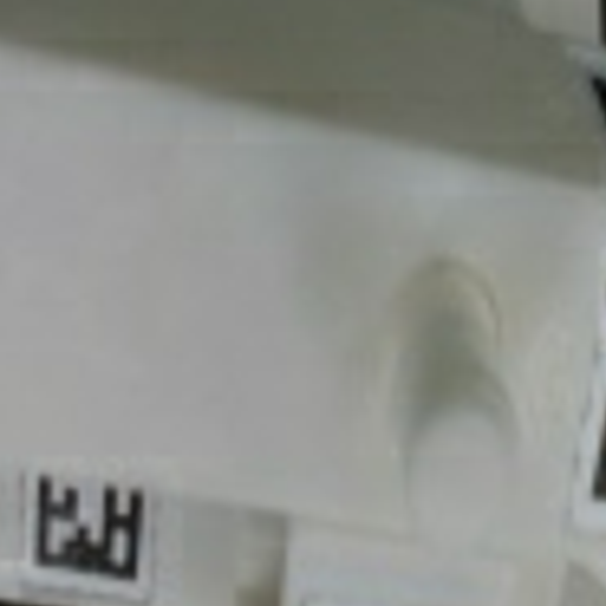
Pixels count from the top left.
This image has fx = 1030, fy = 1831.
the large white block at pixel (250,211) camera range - 116mm.
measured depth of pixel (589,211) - 118mm.
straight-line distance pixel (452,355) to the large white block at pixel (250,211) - 24mm.
